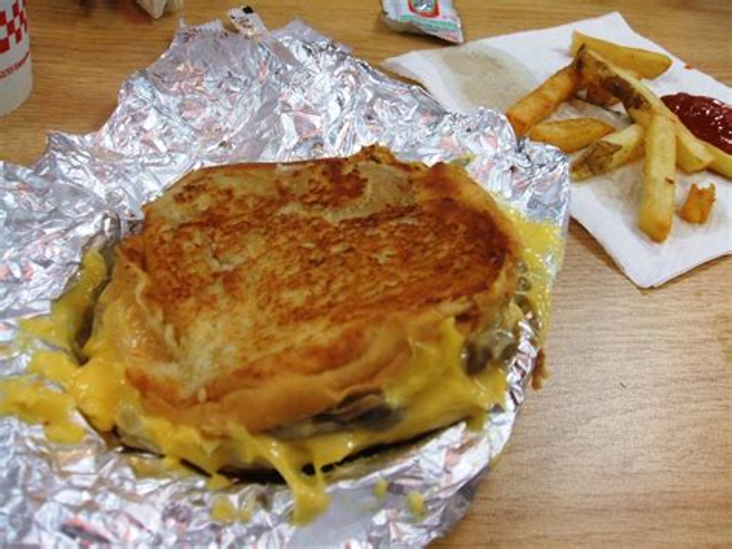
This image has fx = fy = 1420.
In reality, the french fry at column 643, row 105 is thirteen millimetres wide.
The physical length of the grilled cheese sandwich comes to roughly one hundred forty-four millimetres.
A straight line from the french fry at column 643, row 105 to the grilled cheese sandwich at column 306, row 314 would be two hundred eight millimetres long.
